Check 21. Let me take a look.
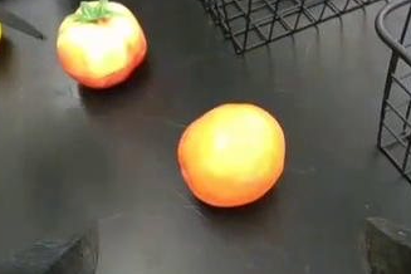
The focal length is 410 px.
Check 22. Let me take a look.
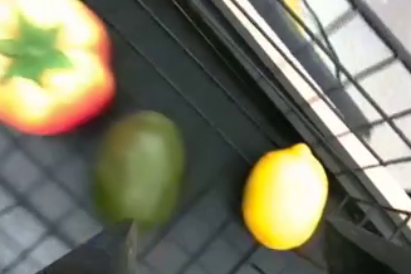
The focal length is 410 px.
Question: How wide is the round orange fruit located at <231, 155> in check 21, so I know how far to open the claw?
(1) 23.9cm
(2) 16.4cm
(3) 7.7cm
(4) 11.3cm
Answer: (3) 7.7cm

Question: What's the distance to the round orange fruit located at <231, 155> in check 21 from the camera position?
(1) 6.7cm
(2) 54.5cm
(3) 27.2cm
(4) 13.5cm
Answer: (3) 27.2cm

